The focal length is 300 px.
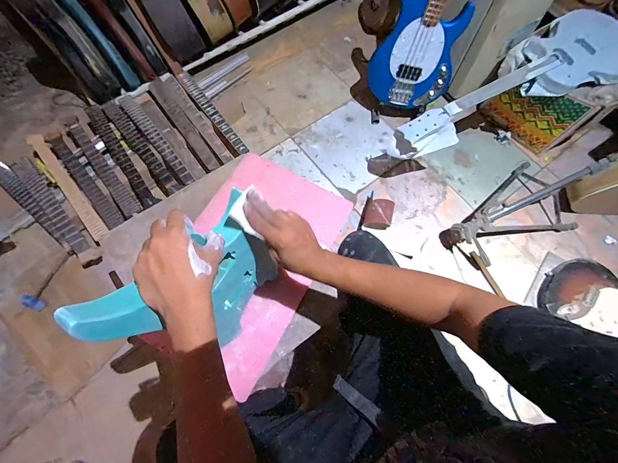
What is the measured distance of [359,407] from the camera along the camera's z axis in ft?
1.636

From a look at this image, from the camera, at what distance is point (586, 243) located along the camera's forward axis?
3.939 feet

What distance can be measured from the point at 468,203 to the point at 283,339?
0.996 meters

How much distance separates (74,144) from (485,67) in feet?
5.518

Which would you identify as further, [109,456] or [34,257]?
[34,257]

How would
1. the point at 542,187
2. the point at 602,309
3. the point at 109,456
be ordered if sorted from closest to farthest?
the point at 109,456 → the point at 602,309 → the point at 542,187

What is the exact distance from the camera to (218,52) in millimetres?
1353

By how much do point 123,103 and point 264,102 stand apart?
0.594 metres

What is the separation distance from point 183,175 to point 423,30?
3.408 ft

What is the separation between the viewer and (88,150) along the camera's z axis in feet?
3.832

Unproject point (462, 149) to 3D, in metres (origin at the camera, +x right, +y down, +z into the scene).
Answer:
(0.671, -0.361, 1.303)

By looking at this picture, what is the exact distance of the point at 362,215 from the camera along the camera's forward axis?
3.907 ft

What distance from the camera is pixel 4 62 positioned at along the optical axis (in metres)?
1.248

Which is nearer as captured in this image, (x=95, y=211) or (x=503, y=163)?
(x=95, y=211)

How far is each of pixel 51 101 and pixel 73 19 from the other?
21.61 inches

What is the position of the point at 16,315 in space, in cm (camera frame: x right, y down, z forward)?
(-102.8, 29.7, 104.8)

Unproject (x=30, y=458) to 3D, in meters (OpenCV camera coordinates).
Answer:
(-0.848, 0.693, 0.908)

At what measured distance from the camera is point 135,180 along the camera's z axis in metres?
1.165

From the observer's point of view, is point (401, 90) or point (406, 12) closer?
point (406, 12)

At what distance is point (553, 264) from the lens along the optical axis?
1.176 metres

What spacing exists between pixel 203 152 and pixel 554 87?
4.333 feet

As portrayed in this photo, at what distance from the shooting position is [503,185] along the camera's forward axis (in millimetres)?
1250

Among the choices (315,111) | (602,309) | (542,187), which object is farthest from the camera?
(315,111)
